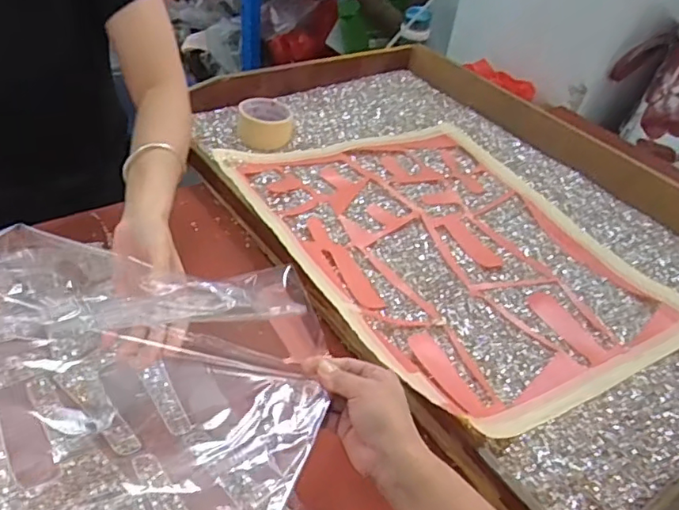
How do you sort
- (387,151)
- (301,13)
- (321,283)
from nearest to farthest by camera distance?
(321,283) → (387,151) → (301,13)

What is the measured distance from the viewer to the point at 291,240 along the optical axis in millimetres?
730

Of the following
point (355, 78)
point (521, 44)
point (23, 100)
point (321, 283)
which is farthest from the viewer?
point (521, 44)

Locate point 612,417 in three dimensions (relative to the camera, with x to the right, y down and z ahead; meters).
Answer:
(0.288, 0.172, 0.605)

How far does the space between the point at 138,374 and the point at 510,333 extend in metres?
0.436

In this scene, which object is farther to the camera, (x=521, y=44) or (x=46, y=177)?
(x=521, y=44)

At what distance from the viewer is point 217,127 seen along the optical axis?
101.0 centimetres

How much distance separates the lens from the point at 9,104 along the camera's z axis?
0.734 metres

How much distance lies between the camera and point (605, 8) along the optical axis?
3.933ft

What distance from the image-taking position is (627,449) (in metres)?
0.582

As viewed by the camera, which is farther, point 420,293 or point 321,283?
point 420,293

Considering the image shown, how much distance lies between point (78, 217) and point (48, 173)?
0.229 ft

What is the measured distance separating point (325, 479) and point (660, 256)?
60.6 centimetres

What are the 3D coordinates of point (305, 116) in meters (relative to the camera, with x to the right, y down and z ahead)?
(-0.062, -0.256, 1.063)

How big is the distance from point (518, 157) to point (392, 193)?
0.263 meters

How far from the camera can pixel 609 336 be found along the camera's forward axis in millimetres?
708

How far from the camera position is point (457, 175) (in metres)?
0.987

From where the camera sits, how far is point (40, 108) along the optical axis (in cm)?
74.8

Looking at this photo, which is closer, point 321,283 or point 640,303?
point 321,283

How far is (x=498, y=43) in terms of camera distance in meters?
1.412

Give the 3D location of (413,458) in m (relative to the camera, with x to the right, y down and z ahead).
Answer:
(0.057, 0.156, 0.438)

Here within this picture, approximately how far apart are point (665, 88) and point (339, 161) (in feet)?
2.485

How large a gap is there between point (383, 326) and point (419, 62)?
78.2 centimetres
